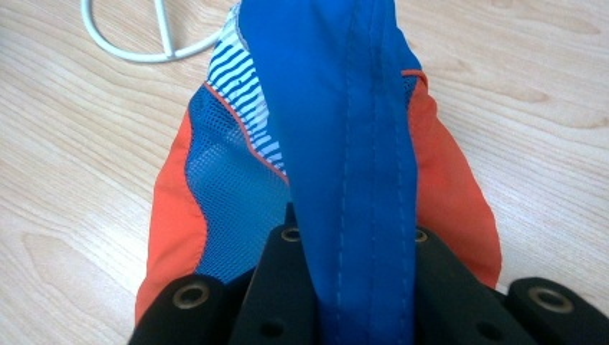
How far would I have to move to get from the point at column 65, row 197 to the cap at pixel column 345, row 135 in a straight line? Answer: 0.20 m.
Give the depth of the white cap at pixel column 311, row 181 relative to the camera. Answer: Not found.
